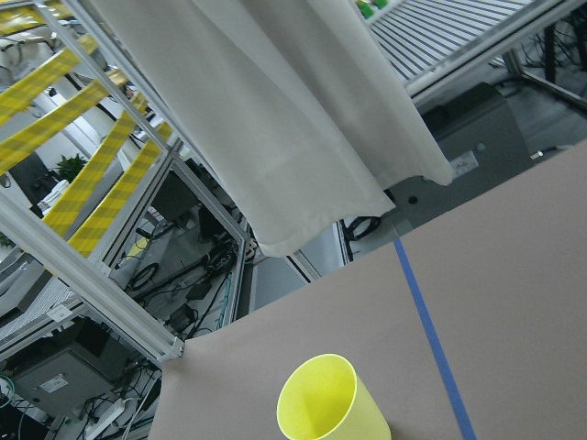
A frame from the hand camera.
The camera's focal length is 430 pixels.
If you stretched a string from the spot at pixel column 282, row 99 straight to the spot at pixel column 539, row 196, how long would it be? -> 68.2 cm
Quick check: how far is the spot at pixel column 87, row 228 from the spot at pixel column 537, row 367? -> 160.4 cm
Depth comparison between the spot at pixel column 359, row 173 and the spot at pixel column 539, row 196: which is farther? -> The spot at pixel column 359, row 173
What's the distance from my viewpoint to the spot at pixel column 282, row 99? -> 103.2 cm
